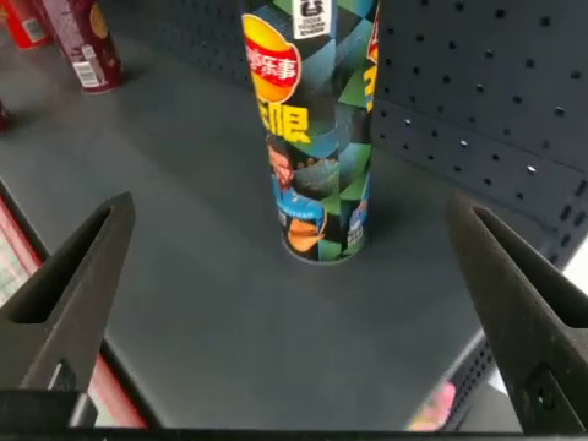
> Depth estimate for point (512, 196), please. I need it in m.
0.328 m
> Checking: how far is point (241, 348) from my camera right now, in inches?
10.6 in
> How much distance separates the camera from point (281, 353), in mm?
264 mm
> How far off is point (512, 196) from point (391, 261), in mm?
110 mm
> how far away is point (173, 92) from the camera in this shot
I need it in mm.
519 mm
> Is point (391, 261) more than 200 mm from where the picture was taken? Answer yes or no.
Yes
